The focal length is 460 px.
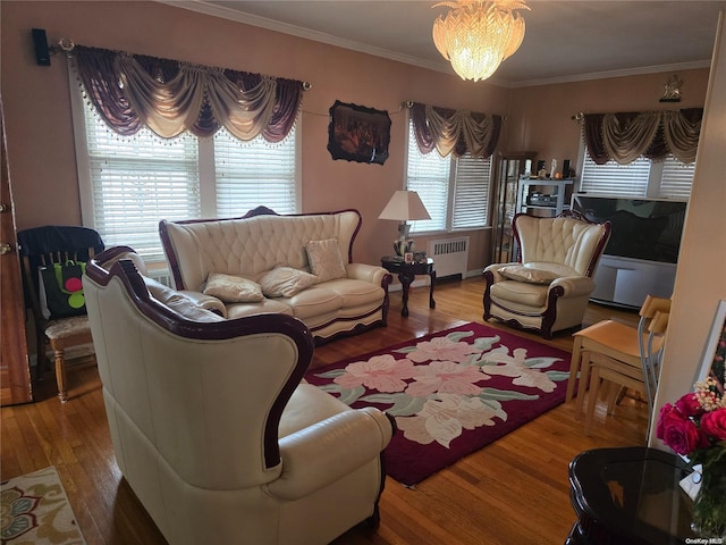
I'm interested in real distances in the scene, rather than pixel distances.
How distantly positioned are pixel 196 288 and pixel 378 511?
2.28 m

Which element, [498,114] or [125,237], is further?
[498,114]

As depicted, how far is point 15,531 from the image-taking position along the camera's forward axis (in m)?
1.87

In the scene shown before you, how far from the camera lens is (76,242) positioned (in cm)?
331

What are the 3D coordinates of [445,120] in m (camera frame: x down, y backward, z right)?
(-1.89, -5.73, 1.03)

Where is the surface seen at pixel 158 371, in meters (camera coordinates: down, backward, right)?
(0.30, -1.40, -0.62)

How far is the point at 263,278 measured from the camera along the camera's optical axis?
3807mm

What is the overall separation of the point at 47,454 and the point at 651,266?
5.66 metres

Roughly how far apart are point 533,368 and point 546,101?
4292 mm

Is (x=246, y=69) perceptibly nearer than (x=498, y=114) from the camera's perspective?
Yes

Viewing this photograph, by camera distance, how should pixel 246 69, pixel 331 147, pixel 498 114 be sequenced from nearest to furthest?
pixel 246 69 < pixel 331 147 < pixel 498 114

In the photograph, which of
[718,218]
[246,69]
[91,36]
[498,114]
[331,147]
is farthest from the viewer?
[498,114]

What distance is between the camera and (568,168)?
6160 mm

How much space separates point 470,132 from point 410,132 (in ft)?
3.46

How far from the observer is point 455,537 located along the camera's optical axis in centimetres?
190

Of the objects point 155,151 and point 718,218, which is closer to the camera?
point 718,218

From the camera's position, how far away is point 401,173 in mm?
5559

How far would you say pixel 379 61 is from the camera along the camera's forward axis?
5070 mm

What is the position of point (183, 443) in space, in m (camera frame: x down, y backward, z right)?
(0.52, -1.39, -0.55)

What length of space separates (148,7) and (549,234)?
4.23 m

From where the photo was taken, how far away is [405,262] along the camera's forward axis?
470cm

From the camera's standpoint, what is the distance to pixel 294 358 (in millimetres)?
1273

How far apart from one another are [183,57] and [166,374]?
3.24 meters
